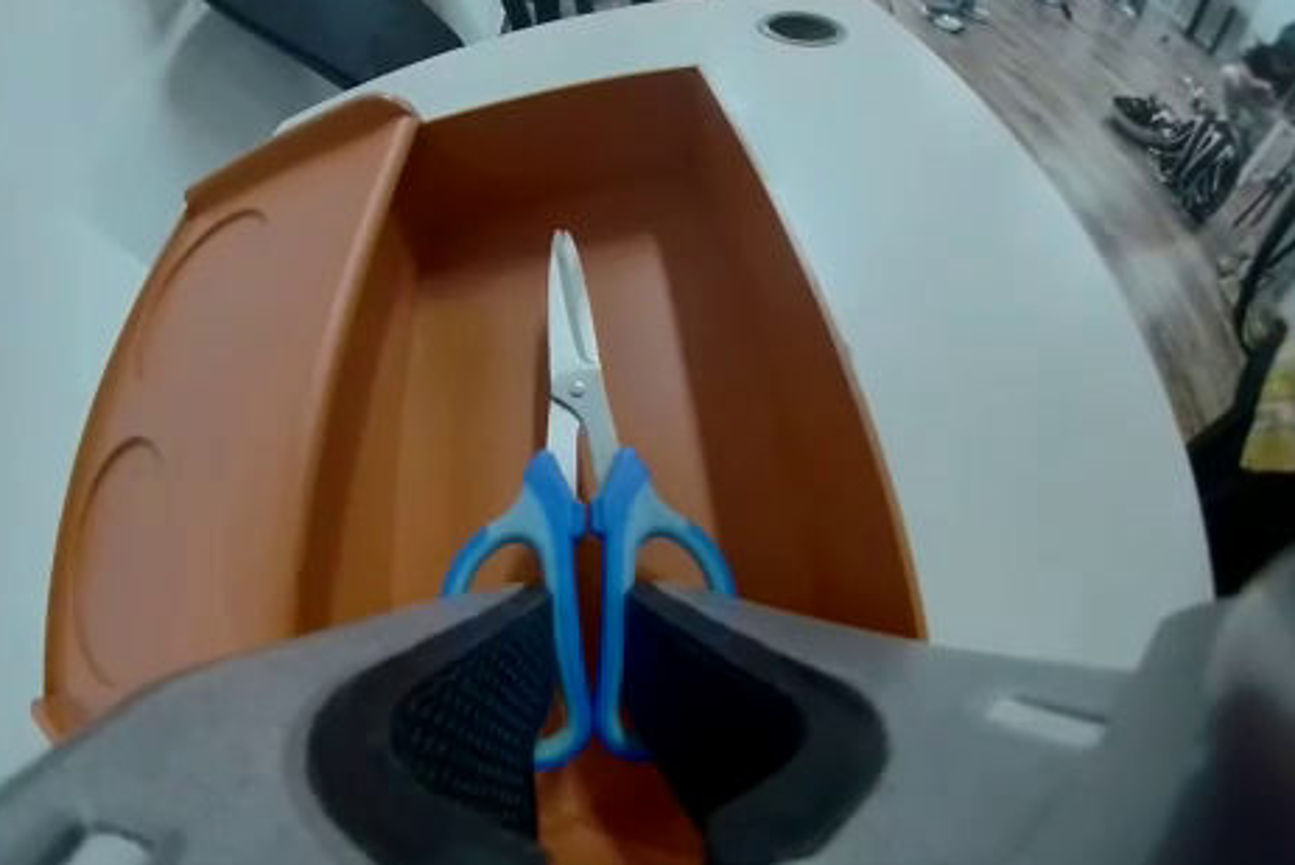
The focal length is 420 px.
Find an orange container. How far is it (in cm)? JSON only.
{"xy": [320, 404], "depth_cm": 9.4}
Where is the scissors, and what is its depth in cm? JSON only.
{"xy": [630, 513], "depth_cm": 11.0}
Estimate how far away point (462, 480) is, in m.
0.14
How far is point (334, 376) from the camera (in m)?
0.10
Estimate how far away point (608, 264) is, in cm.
16.6
